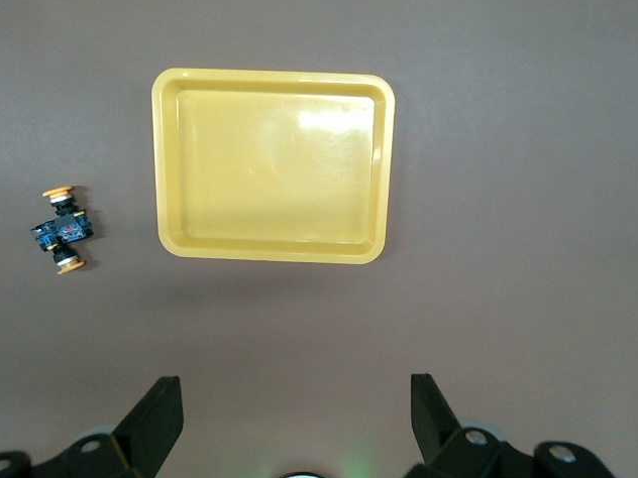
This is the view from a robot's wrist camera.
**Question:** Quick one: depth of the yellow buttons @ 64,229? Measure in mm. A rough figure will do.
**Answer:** About 576 mm.

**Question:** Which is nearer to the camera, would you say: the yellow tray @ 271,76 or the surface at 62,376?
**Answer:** The yellow tray @ 271,76.

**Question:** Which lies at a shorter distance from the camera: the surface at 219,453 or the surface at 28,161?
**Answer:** The surface at 28,161.

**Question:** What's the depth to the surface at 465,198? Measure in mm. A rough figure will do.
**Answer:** About 575 mm.

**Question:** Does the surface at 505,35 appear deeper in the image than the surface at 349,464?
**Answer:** Nope.

